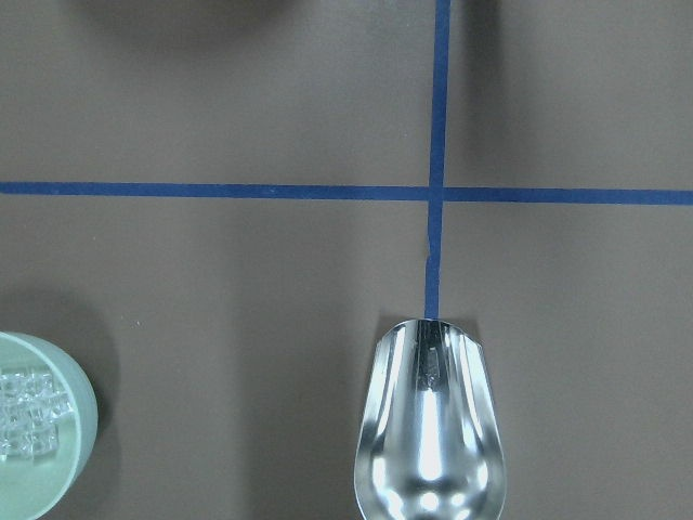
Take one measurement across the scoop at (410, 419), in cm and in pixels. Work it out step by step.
Physical span ≈ 8.9 cm
Edge pixels: (363, 419), (495, 419)
Apparent span = 495 - 363 = 132 px
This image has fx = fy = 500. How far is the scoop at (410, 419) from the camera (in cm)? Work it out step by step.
Distance = focal length * physical span / apparent span = 500 * 8.9 / 132 = 33.7 cm
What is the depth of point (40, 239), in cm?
39.0
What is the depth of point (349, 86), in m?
0.360
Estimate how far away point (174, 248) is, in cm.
37.8
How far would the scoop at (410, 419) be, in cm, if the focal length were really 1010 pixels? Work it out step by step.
Distance = focal length * physical span / apparent span = 1010 * 8.9 / 132 = 68.1 cm
